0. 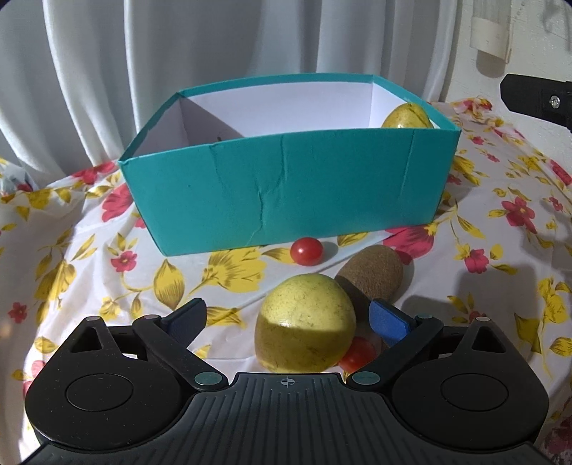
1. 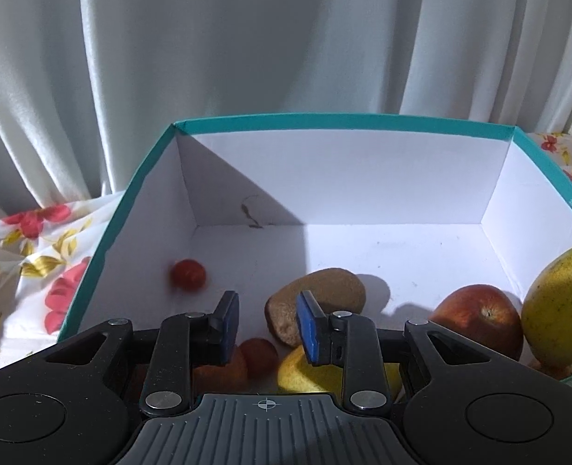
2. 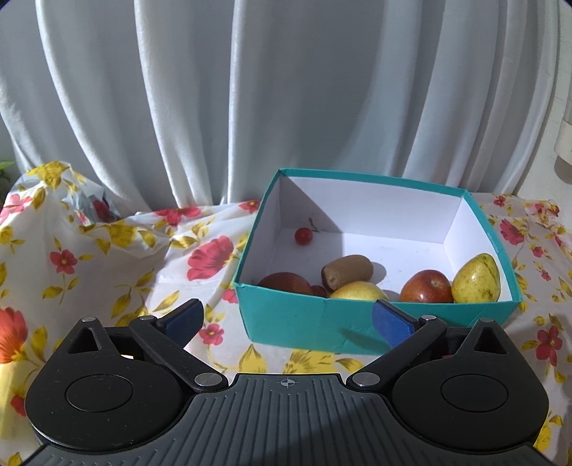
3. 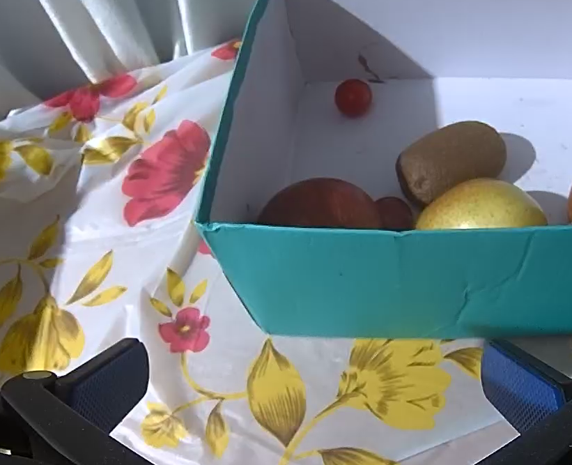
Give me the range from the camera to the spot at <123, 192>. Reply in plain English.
I'd say 36.3 centimeters.

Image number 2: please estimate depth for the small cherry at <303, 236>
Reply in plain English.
The small cherry at <303, 236> sits about 39.4 centimeters away.

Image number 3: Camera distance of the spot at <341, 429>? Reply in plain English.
Close to 24.9 centimeters.

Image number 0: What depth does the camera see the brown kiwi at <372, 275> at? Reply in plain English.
17.9 centimeters.

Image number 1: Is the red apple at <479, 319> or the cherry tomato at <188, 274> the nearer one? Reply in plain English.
The nearer one is the red apple.

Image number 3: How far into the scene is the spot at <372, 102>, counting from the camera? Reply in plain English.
Depth: 36.4 centimeters.

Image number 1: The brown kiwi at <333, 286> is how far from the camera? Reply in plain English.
Approximately 22.1 centimeters.

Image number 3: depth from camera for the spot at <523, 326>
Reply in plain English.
I'd say 24.0 centimeters.

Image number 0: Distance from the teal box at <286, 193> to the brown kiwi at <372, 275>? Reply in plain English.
About 9.0 centimeters apart.

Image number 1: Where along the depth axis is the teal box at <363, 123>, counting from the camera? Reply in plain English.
It's 24.2 centimeters away.

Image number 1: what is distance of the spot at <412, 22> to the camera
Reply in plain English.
The spot at <412, 22> sits about 31.5 centimeters away.

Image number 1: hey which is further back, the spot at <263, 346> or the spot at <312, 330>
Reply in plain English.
My answer is the spot at <263, 346>.

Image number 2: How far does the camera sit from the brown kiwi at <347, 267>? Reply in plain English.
Its depth is about 32.1 centimeters.

